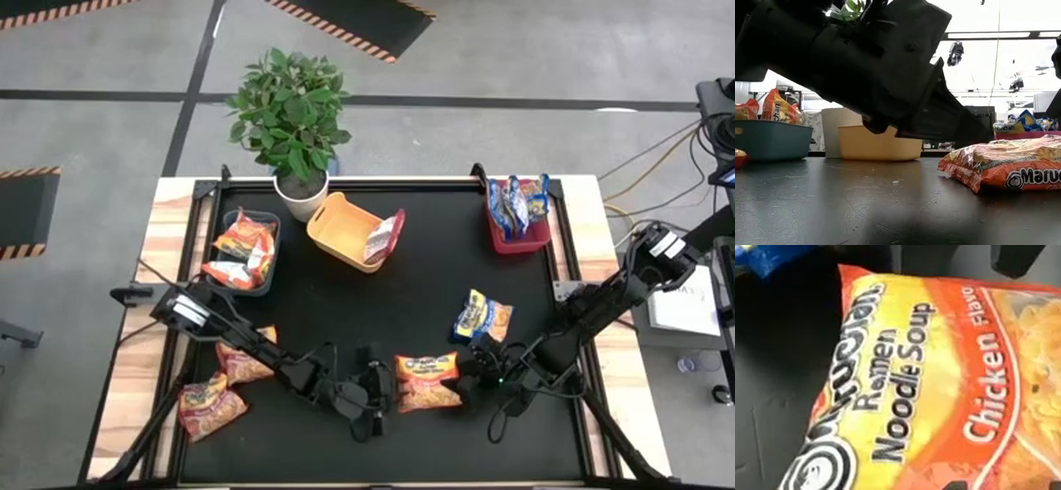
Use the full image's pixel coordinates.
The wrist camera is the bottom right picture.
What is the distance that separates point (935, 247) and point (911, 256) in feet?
0.042

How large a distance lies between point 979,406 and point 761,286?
17.7cm

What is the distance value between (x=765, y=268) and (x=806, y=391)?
0.060 m

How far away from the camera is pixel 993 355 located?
5.43 inches

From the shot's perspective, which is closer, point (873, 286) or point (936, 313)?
point (936, 313)

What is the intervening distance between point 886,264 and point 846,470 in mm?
176

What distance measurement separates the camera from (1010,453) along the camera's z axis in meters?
0.111

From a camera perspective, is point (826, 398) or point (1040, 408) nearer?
point (1040, 408)

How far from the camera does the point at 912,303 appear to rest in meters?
0.163

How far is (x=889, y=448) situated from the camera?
116 millimetres

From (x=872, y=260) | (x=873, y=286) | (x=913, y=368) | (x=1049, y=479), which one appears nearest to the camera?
(x=1049, y=479)

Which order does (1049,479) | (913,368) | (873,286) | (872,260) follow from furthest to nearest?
(872,260) → (873,286) → (913,368) → (1049,479)

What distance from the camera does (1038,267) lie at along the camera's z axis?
257mm

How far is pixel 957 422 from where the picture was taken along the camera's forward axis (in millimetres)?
120

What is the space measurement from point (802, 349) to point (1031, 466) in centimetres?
13.6

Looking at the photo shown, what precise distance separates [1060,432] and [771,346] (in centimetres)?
14.7

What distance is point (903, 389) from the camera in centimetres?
13.0

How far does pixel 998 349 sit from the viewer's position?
13.9 centimetres

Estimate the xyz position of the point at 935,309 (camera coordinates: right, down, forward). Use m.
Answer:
(0.013, -0.019, 0.158)

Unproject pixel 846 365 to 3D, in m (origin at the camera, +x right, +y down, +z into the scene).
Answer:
(-0.015, 0.000, 0.146)

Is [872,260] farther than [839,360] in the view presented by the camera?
Yes

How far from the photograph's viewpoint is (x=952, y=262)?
0.267 m

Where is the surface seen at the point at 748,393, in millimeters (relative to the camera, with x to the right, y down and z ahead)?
(-60, 11, 198)
